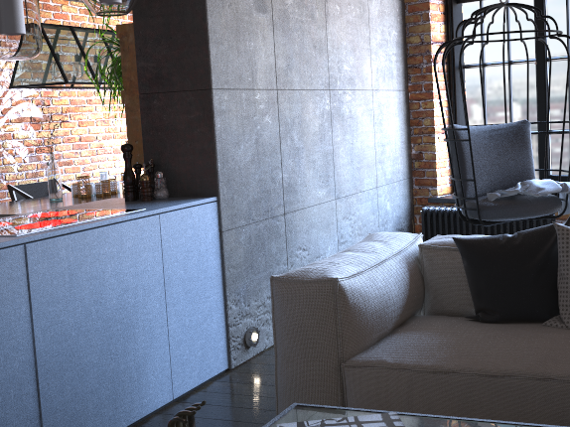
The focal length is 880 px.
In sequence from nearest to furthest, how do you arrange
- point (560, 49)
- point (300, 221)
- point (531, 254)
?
point (531, 254), point (300, 221), point (560, 49)

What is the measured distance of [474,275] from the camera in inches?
130

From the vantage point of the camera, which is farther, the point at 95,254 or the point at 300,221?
the point at 300,221

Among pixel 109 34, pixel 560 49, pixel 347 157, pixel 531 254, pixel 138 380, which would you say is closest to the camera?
pixel 531 254

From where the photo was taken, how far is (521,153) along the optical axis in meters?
4.85

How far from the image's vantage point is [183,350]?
3.89 meters

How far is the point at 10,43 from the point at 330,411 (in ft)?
5.83

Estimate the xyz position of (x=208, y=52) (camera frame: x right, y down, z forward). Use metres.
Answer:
(-0.35, -0.75, 4.09)

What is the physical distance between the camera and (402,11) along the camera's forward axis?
6.61 m

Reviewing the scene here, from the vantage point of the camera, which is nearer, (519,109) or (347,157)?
(347,157)

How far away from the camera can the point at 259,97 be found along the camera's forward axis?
4521 millimetres

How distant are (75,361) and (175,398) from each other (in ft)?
2.29

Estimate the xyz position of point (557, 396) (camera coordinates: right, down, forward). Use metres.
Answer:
(0.84, 0.56, 2.67)

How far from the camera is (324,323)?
9.82 feet

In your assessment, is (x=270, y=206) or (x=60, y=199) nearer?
(x=270, y=206)

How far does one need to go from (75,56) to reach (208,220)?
2.08 meters

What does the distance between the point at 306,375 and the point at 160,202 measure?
135 centimetres

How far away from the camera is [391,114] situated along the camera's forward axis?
637 cm

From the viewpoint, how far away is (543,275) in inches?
125

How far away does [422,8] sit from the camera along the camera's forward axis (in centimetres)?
655

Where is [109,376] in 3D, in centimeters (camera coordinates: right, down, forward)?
(-67, 63, 343)

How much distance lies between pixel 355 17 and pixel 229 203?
6.76 ft

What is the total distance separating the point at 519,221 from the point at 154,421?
3235 mm
